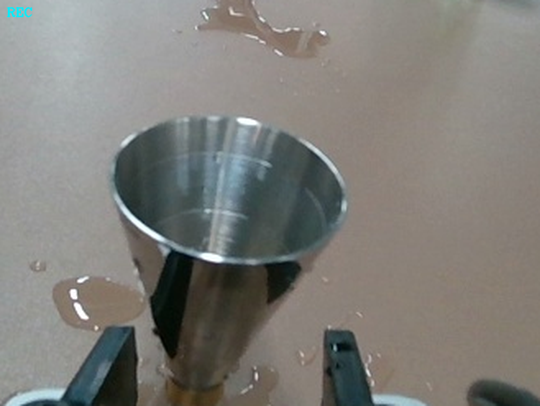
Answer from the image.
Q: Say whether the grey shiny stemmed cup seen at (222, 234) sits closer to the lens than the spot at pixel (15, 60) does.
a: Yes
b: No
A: a
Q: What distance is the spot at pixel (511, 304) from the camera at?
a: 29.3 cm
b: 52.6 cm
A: a
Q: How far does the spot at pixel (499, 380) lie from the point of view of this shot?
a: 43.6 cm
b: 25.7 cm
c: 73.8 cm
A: b
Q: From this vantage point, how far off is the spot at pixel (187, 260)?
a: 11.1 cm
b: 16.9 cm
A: a
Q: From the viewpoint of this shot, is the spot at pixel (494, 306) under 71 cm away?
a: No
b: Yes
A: b
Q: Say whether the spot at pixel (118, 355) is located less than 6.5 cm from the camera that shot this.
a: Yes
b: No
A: b
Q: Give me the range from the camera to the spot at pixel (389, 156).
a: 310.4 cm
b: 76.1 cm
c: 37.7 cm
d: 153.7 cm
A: c
